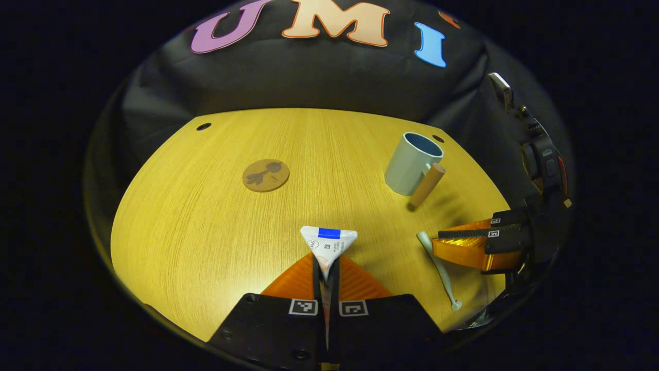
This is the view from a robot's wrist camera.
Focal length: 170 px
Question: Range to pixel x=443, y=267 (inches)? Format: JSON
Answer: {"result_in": 6.2}

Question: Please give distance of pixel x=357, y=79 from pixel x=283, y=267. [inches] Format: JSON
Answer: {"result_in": 23.4}

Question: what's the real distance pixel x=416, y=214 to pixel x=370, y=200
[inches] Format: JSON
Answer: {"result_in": 3.1}

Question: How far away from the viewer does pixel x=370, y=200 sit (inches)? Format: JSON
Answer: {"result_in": 9.1}

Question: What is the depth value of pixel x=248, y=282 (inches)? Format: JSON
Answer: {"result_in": 5.1}

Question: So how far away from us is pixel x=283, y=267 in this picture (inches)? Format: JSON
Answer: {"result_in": 5.9}

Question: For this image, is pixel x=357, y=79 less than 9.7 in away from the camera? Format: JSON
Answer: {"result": false}

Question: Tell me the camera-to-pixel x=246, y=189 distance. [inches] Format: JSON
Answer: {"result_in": 8.5}

